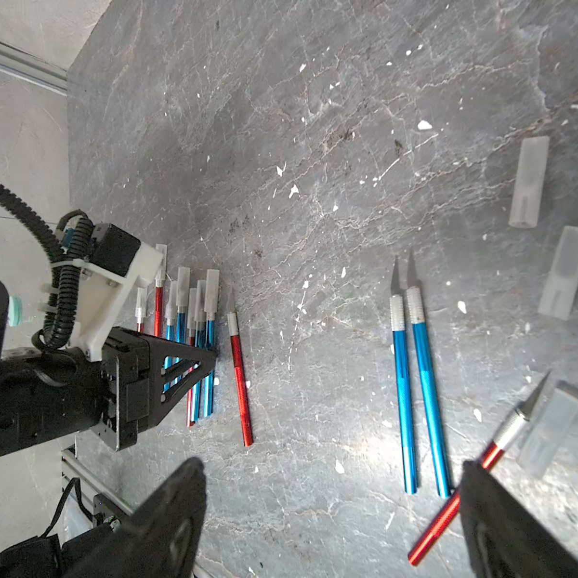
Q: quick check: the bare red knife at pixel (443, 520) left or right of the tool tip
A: right
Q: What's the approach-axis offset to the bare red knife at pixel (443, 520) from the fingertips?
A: 2.0 in
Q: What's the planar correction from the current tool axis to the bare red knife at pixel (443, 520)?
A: right 2.4 in; down 4.3 in
